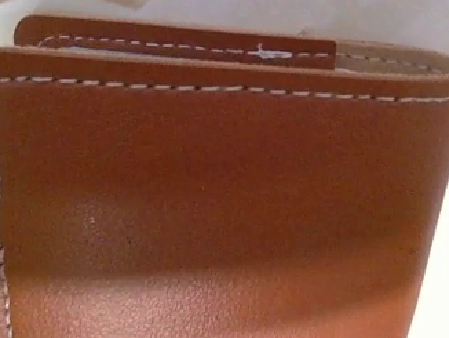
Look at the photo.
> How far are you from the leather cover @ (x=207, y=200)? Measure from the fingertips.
It's 3.0 centimeters.
